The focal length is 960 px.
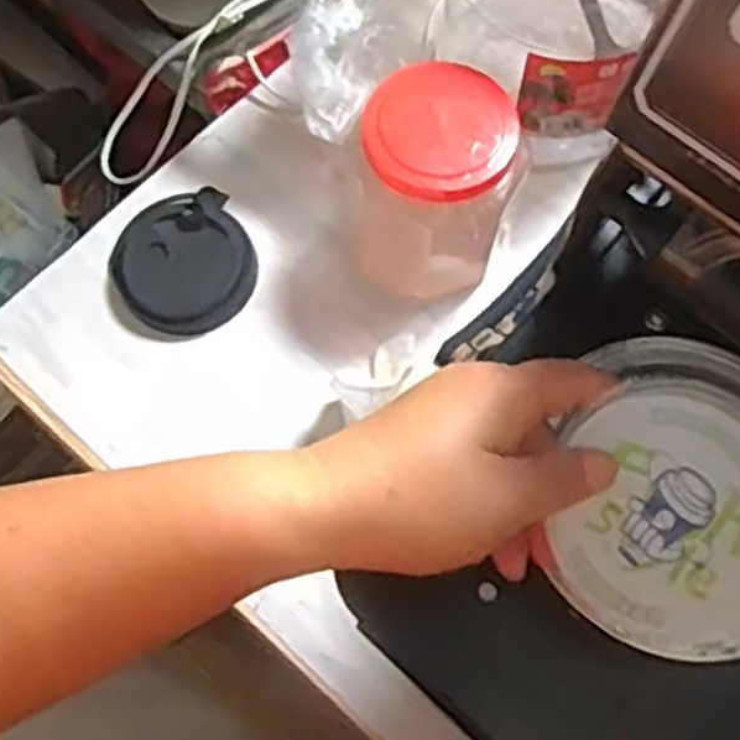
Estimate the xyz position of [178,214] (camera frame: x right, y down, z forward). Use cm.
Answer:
(-12.7, -10.3, 63.3)

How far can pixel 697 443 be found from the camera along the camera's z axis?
35.4cm

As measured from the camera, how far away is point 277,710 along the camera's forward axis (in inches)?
41.86

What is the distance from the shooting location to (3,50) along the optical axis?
1.04 meters

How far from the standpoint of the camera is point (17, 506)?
33.5 centimetres

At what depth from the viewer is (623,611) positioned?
0.35m

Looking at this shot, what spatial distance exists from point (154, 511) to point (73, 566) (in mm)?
30

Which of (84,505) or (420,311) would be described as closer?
(84,505)

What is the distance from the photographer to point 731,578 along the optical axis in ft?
1.16

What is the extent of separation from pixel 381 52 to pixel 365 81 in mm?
23

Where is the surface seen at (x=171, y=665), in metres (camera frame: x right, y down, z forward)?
(-0.249, 0.369, 1.238)

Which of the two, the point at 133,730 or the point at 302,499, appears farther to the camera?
the point at 133,730

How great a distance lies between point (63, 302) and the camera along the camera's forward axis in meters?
0.64

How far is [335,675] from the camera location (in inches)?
21.84

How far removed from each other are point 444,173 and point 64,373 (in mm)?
280

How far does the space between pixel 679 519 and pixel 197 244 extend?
37.2cm

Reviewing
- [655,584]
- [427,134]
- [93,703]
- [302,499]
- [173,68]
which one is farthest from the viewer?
[93,703]

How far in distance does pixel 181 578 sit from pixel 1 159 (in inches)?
22.60

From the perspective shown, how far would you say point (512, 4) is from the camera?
0.72 m

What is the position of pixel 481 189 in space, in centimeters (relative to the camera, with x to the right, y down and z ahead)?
(6.3, -10.1, 53.6)

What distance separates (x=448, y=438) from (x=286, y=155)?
39.5cm

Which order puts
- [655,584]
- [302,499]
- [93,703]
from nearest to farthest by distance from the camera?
[302,499]
[655,584]
[93,703]
